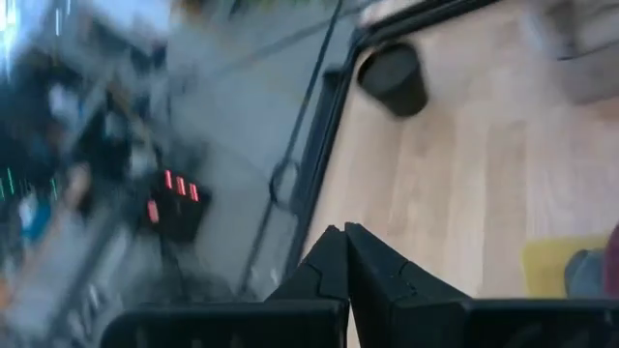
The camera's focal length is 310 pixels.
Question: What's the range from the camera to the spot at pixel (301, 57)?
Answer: about 286.7 cm

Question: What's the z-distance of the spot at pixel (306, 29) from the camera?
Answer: about 311.4 cm

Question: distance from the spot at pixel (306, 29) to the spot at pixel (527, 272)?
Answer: about 318.9 cm

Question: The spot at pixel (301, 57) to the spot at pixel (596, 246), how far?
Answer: about 281.5 cm

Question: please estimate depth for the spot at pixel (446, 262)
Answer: about 42.7 cm

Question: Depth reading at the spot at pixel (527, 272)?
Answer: about 36.8 cm

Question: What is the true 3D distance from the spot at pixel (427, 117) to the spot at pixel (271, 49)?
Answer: about 314.0 cm

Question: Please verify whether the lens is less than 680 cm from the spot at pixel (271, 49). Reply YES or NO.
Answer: YES

